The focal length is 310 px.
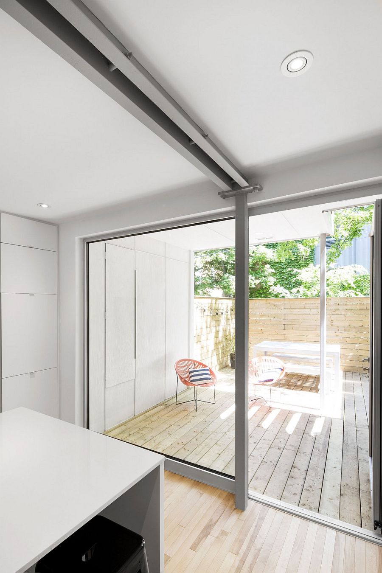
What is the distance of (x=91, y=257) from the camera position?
347 cm

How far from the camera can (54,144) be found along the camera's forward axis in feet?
6.03

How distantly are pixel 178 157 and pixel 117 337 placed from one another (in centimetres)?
193

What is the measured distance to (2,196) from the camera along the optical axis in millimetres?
2707

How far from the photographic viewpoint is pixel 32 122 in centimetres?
159

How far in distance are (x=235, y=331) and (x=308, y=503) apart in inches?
52.7

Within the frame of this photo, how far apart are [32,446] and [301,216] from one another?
2311 millimetres

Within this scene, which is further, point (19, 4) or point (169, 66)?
point (169, 66)

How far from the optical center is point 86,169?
2186 millimetres

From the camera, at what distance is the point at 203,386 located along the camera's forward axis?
258 centimetres

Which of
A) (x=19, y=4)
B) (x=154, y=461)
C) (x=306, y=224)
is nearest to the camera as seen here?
(x=19, y=4)

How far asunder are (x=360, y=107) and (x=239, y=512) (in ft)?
8.42

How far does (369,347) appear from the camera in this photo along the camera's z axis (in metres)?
2.21

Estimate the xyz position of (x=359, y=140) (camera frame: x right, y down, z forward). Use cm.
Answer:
(95, -83, 174)

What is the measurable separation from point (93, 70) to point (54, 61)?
0.20m

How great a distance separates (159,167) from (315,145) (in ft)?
3.33

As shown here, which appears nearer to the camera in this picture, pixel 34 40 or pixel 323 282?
pixel 34 40

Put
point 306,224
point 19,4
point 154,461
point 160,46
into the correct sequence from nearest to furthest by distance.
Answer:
point 19,4 < point 160,46 < point 154,461 < point 306,224

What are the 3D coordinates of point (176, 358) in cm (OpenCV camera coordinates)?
(-13, 63, 271)

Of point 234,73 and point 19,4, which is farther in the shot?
point 234,73

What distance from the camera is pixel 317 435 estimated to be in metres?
3.00

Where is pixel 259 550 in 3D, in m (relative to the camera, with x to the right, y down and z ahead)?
(0.40, 1.56, 1.82)

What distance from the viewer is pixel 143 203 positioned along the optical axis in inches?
114
